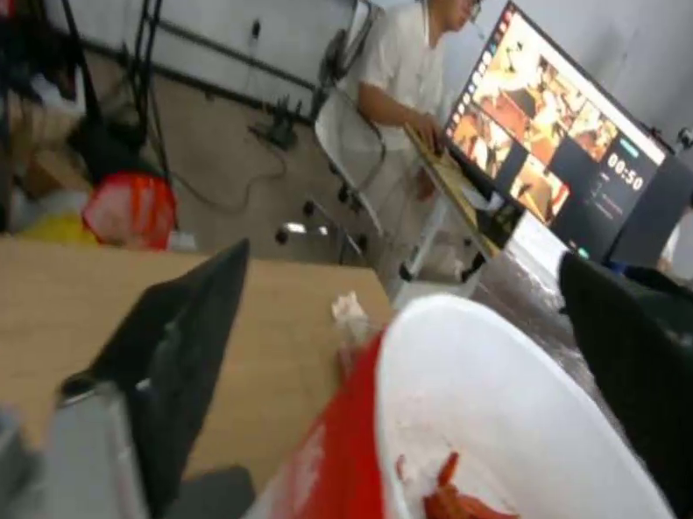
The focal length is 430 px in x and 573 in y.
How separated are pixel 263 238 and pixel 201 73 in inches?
41.77

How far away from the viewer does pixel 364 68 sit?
1.852 metres

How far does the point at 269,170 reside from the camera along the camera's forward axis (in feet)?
8.590

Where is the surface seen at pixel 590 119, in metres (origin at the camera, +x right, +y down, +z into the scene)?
(0.700, -0.301, 1.182)

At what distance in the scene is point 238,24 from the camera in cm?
267.1

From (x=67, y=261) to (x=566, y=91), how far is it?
1224 mm

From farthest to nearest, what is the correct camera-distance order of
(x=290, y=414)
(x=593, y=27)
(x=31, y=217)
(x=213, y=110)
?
(x=593, y=27), (x=213, y=110), (x=31, y=217), (x=290, y=414)

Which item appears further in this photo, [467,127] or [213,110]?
[213,110]

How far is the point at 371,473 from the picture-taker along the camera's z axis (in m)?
0.196

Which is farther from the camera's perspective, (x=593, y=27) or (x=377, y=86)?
(x=593, y=27)

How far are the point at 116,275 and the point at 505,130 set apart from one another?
1.080 metres

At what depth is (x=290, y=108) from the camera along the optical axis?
307.4cm

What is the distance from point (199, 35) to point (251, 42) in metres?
0.314

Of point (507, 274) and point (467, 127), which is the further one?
point (467, 127)

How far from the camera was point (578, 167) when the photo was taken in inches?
47.61

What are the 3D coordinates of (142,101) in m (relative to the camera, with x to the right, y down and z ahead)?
(-0.900, -0.528, 1.947)

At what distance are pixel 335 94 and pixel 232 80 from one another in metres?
1.161

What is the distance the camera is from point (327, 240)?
96.35 inches

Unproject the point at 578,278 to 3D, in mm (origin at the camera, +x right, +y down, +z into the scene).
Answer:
(66, 4, 118)

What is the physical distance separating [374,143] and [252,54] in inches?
52.78

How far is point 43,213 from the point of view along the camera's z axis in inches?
50.07

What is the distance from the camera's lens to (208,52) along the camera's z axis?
8.737 feet

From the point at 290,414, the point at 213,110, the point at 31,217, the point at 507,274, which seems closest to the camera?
the point at 507,274
